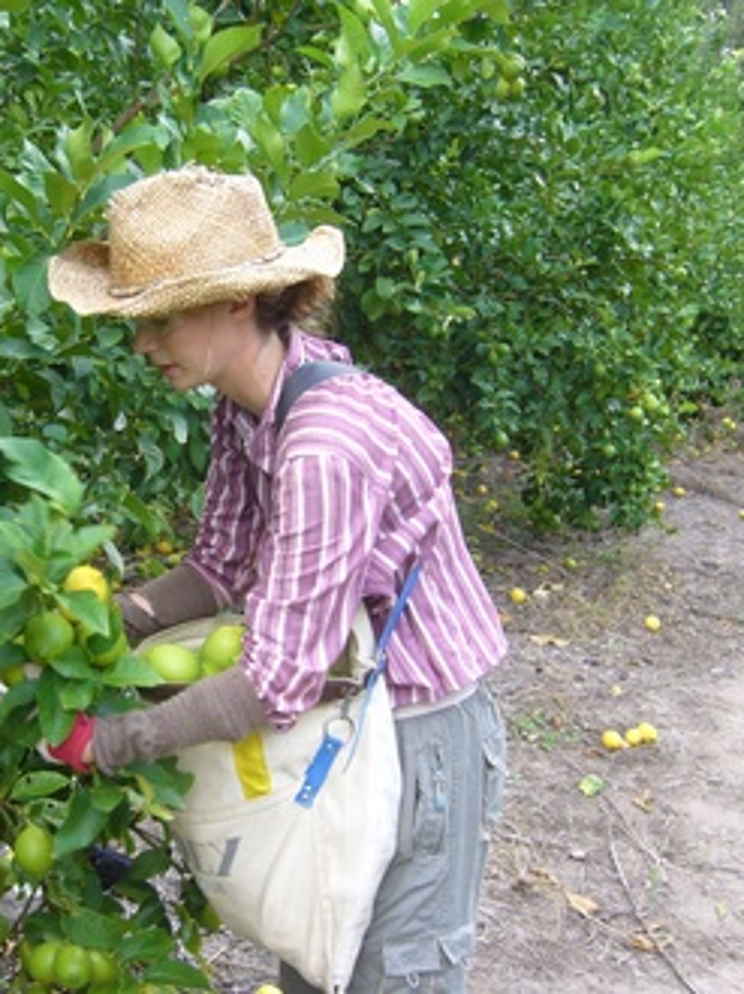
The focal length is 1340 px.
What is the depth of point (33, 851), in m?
1.75
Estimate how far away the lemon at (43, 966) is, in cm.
197.0
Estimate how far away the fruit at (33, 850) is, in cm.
178.0
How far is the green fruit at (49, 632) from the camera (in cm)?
165.0
